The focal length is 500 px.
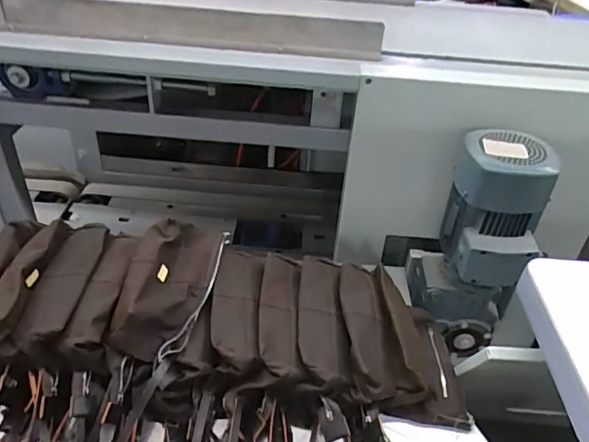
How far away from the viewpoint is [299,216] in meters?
1.580

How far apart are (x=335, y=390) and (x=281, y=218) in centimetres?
92.0

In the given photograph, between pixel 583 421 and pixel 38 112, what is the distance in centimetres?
105.8

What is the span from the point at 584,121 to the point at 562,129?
0.038m

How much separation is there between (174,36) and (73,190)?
28.28 inches

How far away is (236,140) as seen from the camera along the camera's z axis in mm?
1043

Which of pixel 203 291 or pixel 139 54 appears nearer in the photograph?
pixel 203 291

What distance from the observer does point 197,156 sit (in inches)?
65.36

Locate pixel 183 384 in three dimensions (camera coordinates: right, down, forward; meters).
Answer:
(-0.152, 0.224, 0.689)

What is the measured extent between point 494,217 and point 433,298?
21.5 cm

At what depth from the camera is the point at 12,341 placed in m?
0.642

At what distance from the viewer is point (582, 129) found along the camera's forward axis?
94.9cm

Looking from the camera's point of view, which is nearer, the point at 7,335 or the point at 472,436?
the point at 7,335

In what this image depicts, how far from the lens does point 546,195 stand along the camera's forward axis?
0.814 m

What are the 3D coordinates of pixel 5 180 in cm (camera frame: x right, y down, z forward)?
(-63.7, -8.9, 111.0)

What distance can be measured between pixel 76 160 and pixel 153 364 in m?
1.139

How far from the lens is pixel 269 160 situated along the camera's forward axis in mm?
1612

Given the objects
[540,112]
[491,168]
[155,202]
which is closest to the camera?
[491,168]

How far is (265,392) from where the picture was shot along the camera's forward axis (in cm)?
66.4

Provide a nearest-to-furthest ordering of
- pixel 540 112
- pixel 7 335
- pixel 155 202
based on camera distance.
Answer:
pixel 7 335
pixel 540 112
pixel 155 202

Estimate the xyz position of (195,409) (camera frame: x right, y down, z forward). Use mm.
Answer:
(-134, 253, 678)

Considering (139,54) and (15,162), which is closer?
(139,54)

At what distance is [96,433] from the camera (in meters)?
0.682
